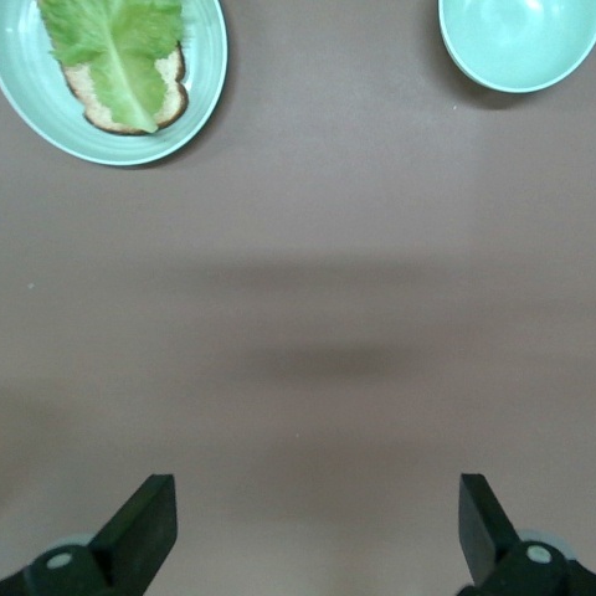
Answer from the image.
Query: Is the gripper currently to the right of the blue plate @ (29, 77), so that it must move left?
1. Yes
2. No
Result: 1
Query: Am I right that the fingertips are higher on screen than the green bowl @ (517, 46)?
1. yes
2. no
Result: 2
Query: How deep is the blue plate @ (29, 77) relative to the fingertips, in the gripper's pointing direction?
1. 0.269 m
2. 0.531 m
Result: 1
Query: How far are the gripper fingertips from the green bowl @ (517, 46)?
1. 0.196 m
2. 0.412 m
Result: 2
